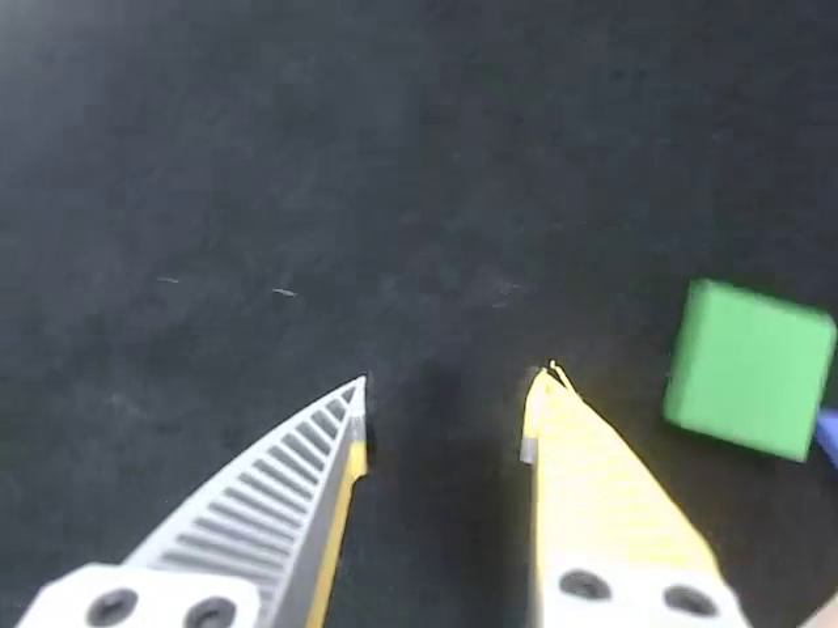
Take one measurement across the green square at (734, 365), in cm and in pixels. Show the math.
Physical size: about 3.7 cm
Edge pixels: (674, 349), (824, 389)
Apparent size = sqrt((824 - 674)^2 + (389 - 349)^2) = 155 px
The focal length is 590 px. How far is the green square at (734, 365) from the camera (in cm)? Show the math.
Distance = focal length * physical size / apparent size = 590 * 3.7 / 155 = 14.1 cm
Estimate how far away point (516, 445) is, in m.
0.155
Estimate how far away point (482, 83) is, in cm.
15.1
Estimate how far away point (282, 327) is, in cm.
15.0
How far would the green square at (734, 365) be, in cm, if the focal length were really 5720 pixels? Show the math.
Distance = focal length * physical size / apparent size = 5720 * 3.7 / 155 = 136.5 cm
